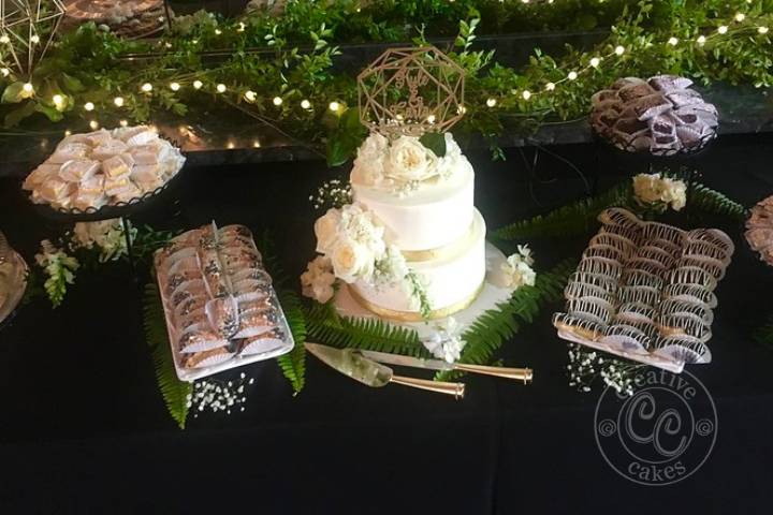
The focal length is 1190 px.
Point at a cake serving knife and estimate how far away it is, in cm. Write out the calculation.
Pixel: (447, 365)
Edge pixels: (356, 352), (533, 376)
Size in pixels = sqrt((533 - 356)^2 + (376 - 352)^2) = 179 px
Real size ≈ 29.6 cm
Depth = focal length * real size / size in pixels = 1190 * 29.6 / 179 = 196.8 cm
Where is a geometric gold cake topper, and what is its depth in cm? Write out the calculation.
Pixel: (411, 92)
Edge pixels: (359, 100), (463, 85)
Size in pixels = sqrt((463 - 359)^2 + (100 - 85)^2) = 105 px
Real size ≈ 17.9 cm
Depth = focal length * real size / size in pixels = 1190 * 17.9 / 105 = 202.9 cm
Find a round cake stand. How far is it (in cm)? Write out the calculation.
Pixel: (462, 317)
Edge pixels: (341, 314), (513, 289)
Size in pixels = sqrt((513 - 341)^2 + (314 - 289)^2) = 174 px
Real size ≈ 30.9 cm
Depth = focal length * real size / size in pixels = 1190 * 30.9 / 174 = 211.3 cm
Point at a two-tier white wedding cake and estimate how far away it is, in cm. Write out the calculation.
Pixel: (405, 232)
Edge pixels: (381, 315), (446, 133)
Size in pixels = sqrt((446 - 381)^2 + (315 - 133)^2) = 193 px
Real size ≈ 32.1 cm
Depth = focal length * real size / size in pixels = 1190 * 32.1 / 193 = 197.9 cm
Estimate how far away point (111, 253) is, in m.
2.27
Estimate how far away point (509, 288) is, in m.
2.14
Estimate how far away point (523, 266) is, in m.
2.13
